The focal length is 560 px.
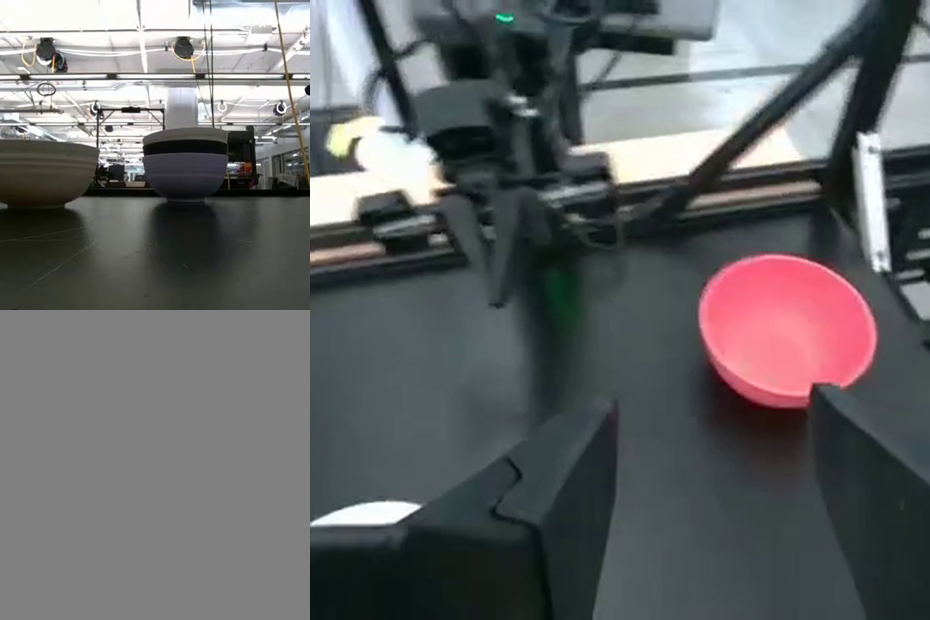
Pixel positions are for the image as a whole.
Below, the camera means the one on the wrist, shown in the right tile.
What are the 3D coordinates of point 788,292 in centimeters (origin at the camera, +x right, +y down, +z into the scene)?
(15.8, -1.7, 51.3)

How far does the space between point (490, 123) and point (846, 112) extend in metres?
0.422

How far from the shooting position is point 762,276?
1.657 ft

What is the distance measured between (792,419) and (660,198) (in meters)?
0.277

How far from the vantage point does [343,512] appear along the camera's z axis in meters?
0.429

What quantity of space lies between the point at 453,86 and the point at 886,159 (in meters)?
0.509

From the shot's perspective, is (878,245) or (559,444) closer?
(559,444)

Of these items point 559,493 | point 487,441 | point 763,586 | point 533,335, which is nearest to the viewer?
point 559,493

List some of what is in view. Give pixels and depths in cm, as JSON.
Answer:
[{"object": "red bowl", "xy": [788, 327], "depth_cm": 52.1}]

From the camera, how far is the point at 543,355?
52.5cm

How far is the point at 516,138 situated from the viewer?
397 mm

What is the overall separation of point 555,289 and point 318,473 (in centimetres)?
25.8

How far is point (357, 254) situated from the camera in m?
0.593

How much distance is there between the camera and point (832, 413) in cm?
9.0

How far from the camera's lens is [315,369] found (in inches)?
20.56

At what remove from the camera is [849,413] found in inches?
3.36

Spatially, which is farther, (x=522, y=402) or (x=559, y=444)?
(x=522, y=402)

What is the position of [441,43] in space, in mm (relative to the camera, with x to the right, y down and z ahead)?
(-116, -174, 375)
